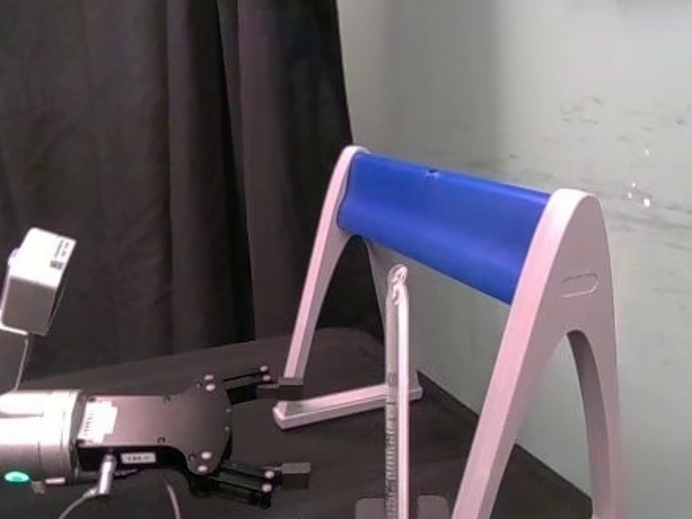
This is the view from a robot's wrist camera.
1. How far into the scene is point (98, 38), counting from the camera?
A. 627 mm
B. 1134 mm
B
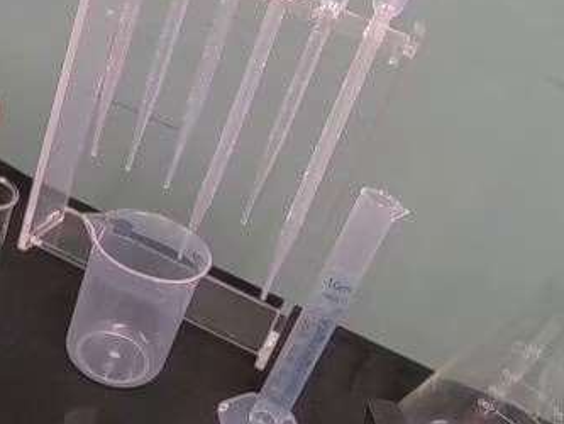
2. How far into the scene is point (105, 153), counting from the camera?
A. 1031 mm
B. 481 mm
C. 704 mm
C
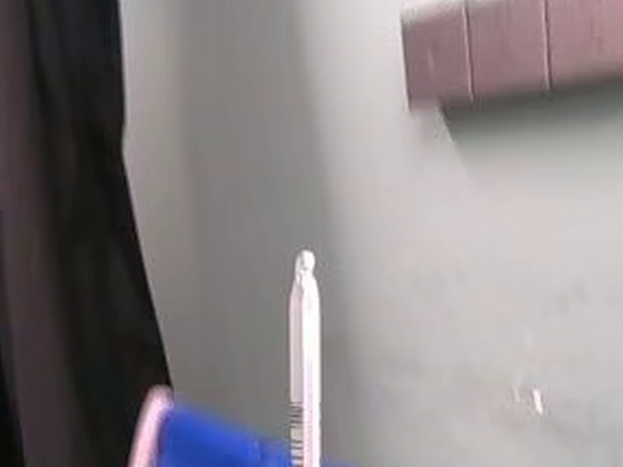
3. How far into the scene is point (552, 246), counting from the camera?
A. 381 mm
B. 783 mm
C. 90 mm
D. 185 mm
B
